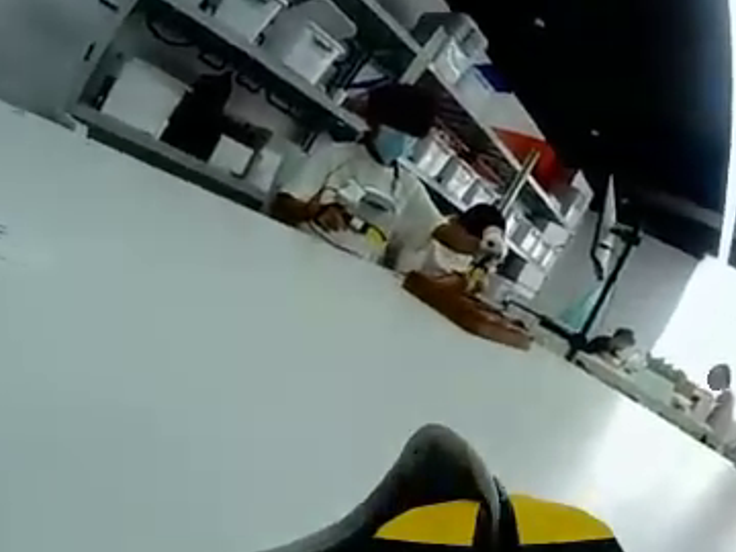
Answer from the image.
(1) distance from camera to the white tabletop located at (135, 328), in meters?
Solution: 0.236 m.
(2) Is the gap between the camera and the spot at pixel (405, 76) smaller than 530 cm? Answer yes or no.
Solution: Yes.
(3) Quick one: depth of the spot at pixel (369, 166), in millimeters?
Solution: 1482 mm.
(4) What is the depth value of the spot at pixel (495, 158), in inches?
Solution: 131.2 in.
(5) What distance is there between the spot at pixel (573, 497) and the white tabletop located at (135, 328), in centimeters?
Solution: 34.4 cm.
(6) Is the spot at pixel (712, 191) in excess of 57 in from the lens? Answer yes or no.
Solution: Yes.
